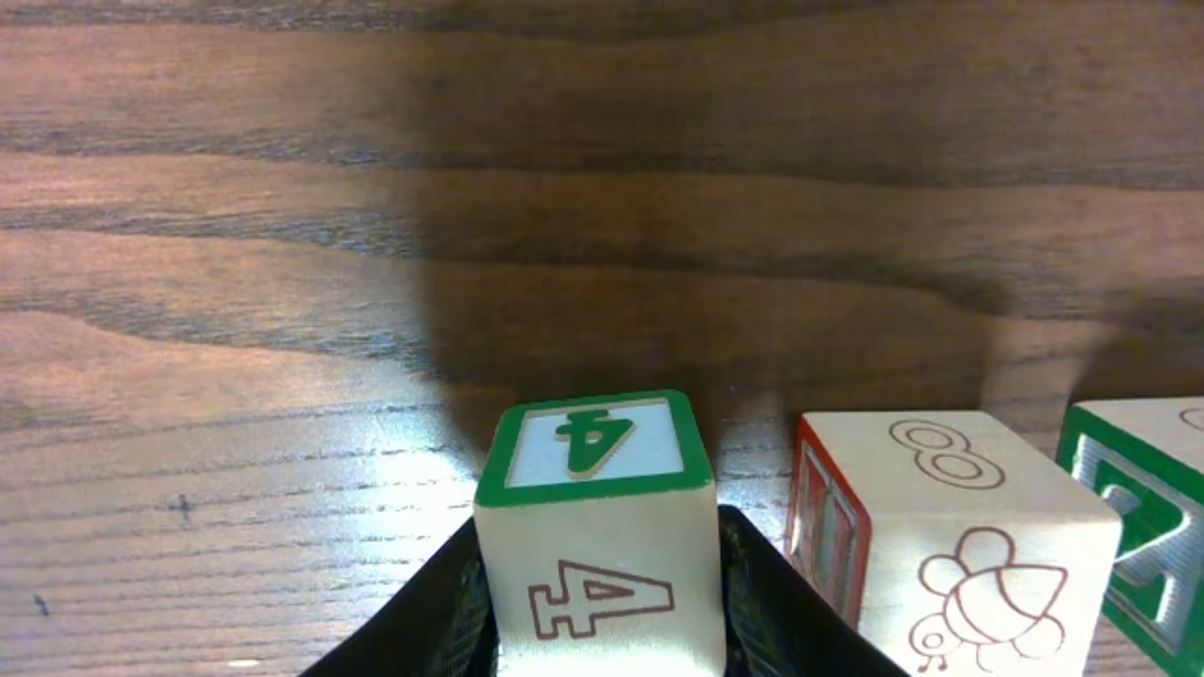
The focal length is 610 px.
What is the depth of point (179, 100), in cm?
8.7
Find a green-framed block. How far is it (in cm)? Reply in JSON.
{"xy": [1152, 508], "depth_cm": 8.4}
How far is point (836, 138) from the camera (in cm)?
8.8
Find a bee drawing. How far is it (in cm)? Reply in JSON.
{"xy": [994, 600], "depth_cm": 7.6}
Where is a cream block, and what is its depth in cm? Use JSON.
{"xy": [599, 527], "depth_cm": 7.3}
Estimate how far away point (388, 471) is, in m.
0.105
